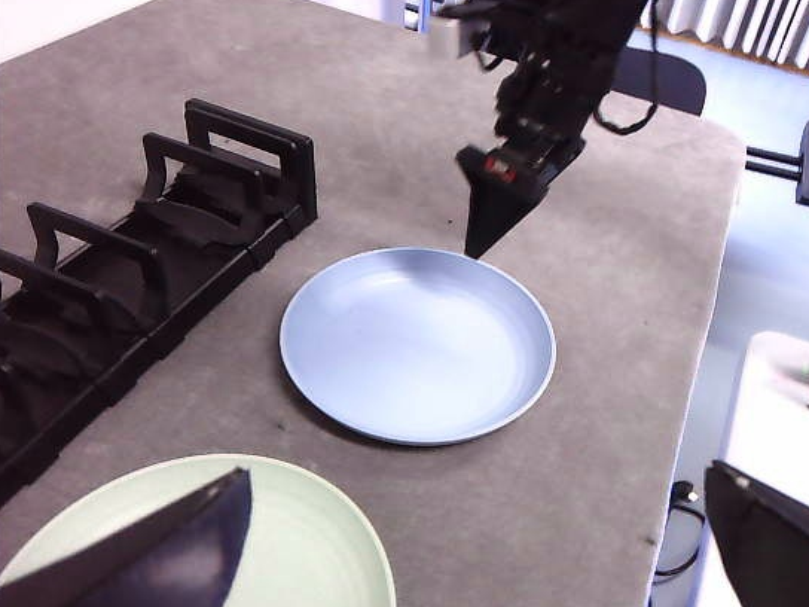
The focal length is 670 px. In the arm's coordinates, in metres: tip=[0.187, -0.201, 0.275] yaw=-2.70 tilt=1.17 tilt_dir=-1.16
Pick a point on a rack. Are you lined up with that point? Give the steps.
Rack: at (143, 275)
Spot straight below the gripper: below the image
Gap right in the image ≈ -0.216 m
Gap up in the image ≈ 0.300 m
Image right, in the arm's axes = (cos(yaw), sin(yaw)) = (cos(-2.70), sin(-2.70)) = (-0.904, -0.427)
Image up, in the arm's axes = (-sin(yaw), cos(yaw)) = (0.427, -0.904)
Move = gap right · image right + gap up · image up = -0.216 · (-0.904, -0.427) + 0.300 · (0.427, -0.904) = (0.323, -0.179) m
Goal = tip + move = (0.187, -0.201) + (0.323, -0.179) = (0.510, -0.380) m
Distance to move = √(0.323² + (-0.179)²) = 0.369 m
Lined up (within 0.02 m)? 0.369 ≥ 0.02, so no
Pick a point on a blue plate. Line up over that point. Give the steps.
Blue plate: at (418, 341)
Spot straight below the gripper: below the image
Gap right in the image ≈ -0.029 m
Gap up in the image ≈ 0.312 m
Image right, in the arm's axes = (cos(yaw), sin(yaw)) = (cos(-2.70), sin(-2.70)) = (-0.904, -0.427)
Image up, in the arm's axes = (-sin(yaw), cos(yaw)) = (0.427, -0.904)
Move = gap right · image right + gap up · image up = -0.029 · (-0.904, -0.427) + 0.312 · (0.427, -0.904) = (0.159, -0.270) m
Goal = tip + move = (0.187, -0.201) + (0.159, -0.270) = (0.346, -0.471) m
Distance to move = √(0.159² + (-0.270)²) = 0.313 m
Lined up to begin with (within 0.02 m)? 0.313 ≥ 0.02, so no
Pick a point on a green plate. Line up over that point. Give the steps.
Green plate: at (274, 589)
Spot straight below the gripper: below the image
Gap right in the image ≈ -0.095 m
Gap up in the image ≈ 0.111 m
Image right, in the arm's axes = (cos(yaw), sin(yaw)) = (cos(-2.70), sin(-2.70)) = (-0.904, -0.427)
Image up, in the arm's axes = (-sin(yaw), cos(yaw)) = (0.427, -0.904)
Move = gap right · image right + gap up · image up = -0.095 · (-0.904, -0.427) + 0.111 · (0.427, -0.904) = (0.133, -0.060) m
Goal = tip + move = (0.187, -0.201) + (0.133, -0.060) = (0.320, -0.261) m
Distance to move = √(0.133² + (-0.060)²) = 0.146 m
Lined up to begin with (within 0.02 m)? 0.146 ≥ 0.02, so no
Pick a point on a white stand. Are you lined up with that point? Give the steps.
White stand: at (781, 439)
Spot straight below the gripper: below the image
Gap right in the image ≈ 0.240 m
Gap up in the image ≈ 0.245 m
Image right, in the arm's axes = (cos(yaw), sin(yaw)) = (cos(-2.70), sin(-2.70)) = (-0.904, -0.427)
Image up, in the arm's axes = (-sin(yaw), cos(yaw)) = (0.427, -0.904)
Move = gap right · image right + gap up · image up = 0.240 · (-0.904, -0.427) + 0.245 · (0.427, -0.904) = (-0.112, -0.324) m
Goal = tip + move = (0.187, -0.201) + (-0.112, -0.324) = (0.075, -0.525) m
Distance to move = √((-0.112)² + (-0.324)²) = 0.343 m
Lined up (within 0.02 m)? 0.343 ≥ 0.02, so no
